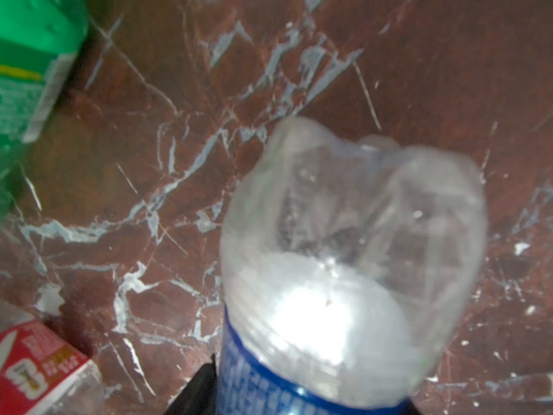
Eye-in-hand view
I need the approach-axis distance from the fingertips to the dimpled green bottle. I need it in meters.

0.011 m.

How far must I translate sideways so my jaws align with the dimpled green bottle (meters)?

0.065 m left.

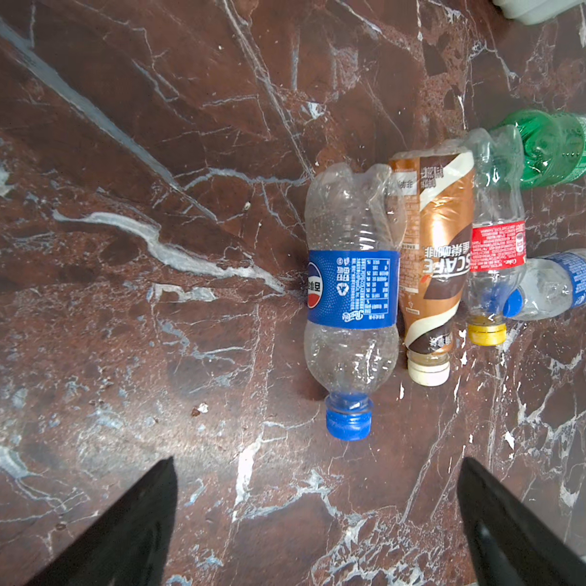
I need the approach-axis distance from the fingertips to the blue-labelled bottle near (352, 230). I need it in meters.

0.115 m.

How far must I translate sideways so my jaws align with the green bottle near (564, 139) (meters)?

0.210 m right.

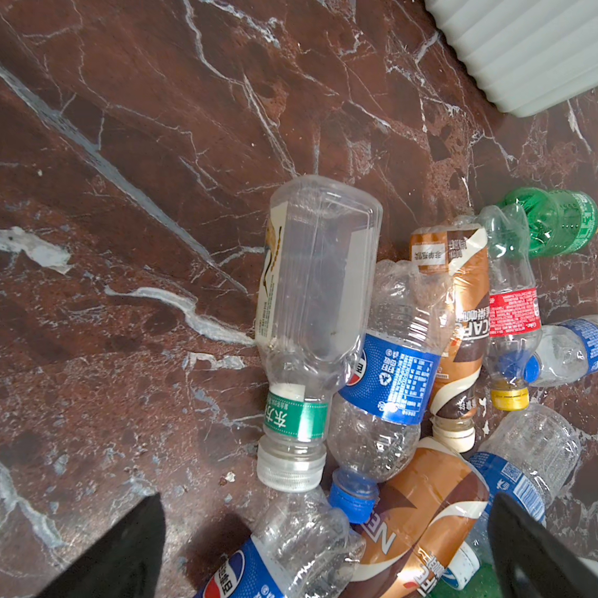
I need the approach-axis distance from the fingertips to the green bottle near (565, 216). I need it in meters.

0.260 m.

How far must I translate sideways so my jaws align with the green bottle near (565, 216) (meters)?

0.220 m right.

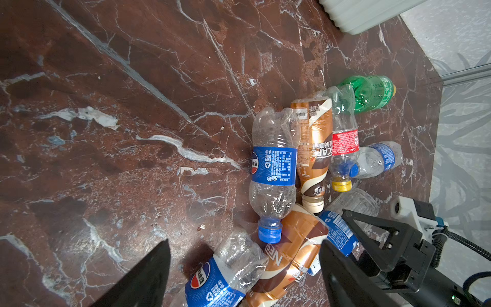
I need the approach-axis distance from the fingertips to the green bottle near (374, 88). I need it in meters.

0.242 m.

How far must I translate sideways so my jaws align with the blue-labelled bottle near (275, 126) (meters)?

0.039 m right.

